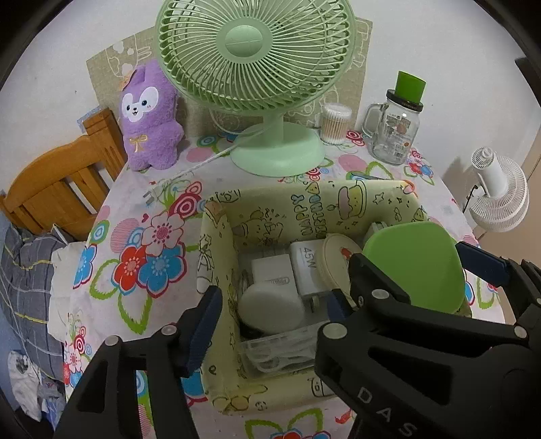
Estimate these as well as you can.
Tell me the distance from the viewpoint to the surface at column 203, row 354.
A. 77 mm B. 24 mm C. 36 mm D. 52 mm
A. 77 mm
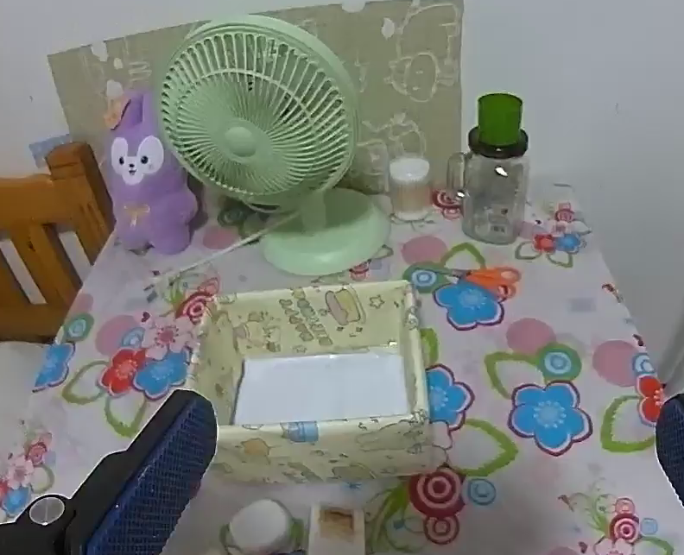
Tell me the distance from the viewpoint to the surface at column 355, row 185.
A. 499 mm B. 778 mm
B. 778 mm
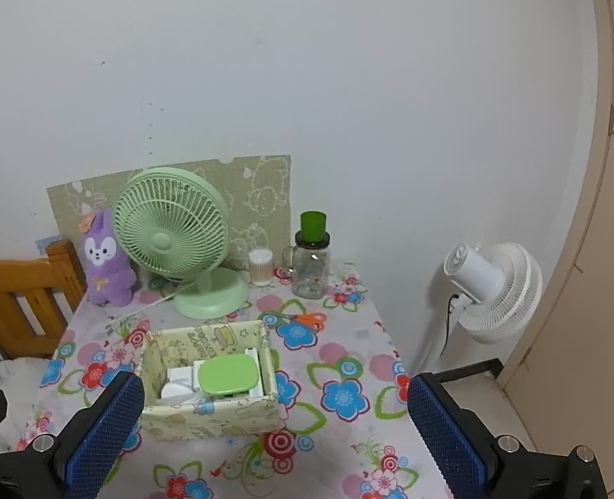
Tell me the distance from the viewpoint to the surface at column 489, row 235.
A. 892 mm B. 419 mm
A. 892 mm
